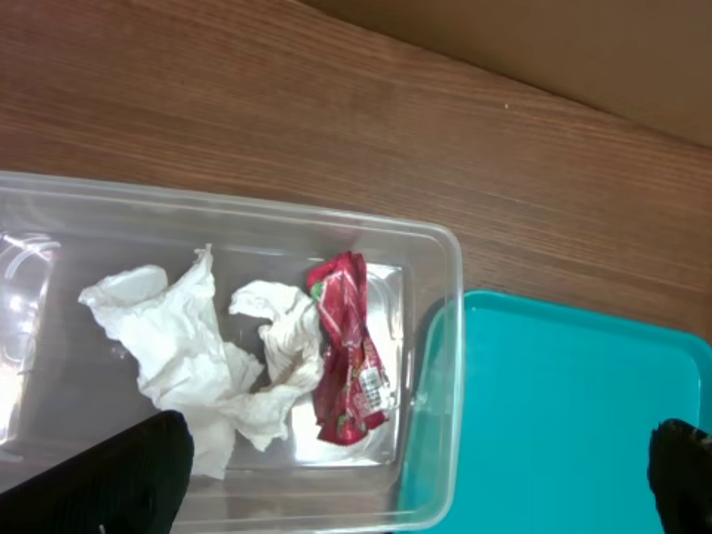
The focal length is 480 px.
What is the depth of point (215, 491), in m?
0.333
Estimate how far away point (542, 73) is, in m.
0.456
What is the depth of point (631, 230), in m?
0.485
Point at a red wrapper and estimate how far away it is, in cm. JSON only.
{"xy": [350, 392], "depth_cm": 34.3}
